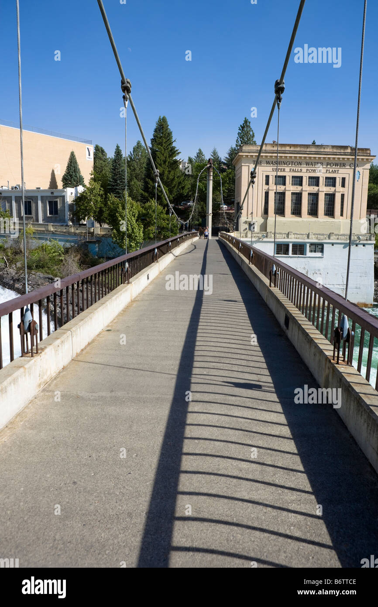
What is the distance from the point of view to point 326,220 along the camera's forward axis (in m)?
69.2

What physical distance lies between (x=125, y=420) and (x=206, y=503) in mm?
1423

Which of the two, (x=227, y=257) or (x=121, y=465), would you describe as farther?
(x=227, y=257)

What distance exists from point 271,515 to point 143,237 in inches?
2342

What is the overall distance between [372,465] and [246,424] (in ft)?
3.70

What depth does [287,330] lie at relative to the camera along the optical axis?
7508mm

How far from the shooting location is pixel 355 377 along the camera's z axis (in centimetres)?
428

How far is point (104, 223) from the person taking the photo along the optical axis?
7312 cm

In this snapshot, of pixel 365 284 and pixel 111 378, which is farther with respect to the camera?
pixel 365 284

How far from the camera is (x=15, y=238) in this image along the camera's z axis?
45188 millimetres

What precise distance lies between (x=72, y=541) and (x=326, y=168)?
71567 millimetres

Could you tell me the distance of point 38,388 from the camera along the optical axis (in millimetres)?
4820

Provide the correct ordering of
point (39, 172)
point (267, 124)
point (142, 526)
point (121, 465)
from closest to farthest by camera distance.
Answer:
point (142, 526), point (121, 465), point (267, 124), point (39, 172)

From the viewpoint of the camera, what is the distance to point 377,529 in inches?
110

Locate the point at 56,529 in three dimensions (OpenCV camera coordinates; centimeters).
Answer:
(-79, 135, 274)

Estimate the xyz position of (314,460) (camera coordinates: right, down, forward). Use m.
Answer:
(0.98, 1.23, 3.61)

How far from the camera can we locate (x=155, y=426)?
4.12 m

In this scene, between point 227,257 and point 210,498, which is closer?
point 210,498

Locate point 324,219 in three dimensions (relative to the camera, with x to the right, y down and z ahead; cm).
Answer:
(2051, -1282, 6969)

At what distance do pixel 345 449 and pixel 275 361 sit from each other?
2396mm

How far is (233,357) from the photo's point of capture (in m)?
6.29

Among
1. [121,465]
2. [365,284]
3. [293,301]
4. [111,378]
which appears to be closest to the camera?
[121,465]

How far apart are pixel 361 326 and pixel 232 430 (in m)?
1.51
